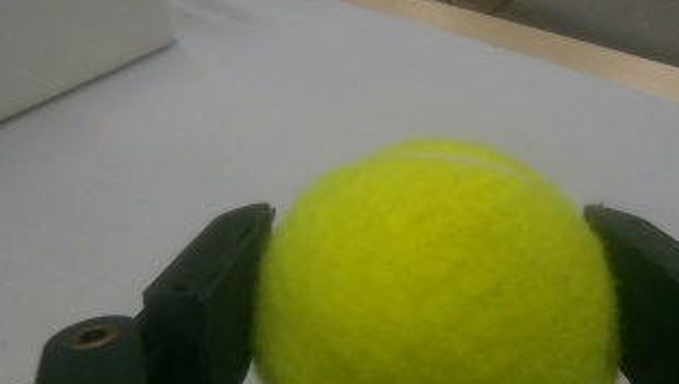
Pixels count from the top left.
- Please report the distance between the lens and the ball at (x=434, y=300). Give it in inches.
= 2.8
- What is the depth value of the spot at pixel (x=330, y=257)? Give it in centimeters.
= 7.8
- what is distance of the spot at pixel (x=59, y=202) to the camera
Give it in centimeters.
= 27.2
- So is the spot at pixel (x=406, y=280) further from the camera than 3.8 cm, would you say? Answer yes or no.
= yes
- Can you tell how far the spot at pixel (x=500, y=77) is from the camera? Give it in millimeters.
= 342
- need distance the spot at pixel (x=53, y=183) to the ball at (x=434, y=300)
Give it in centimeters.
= 27.8
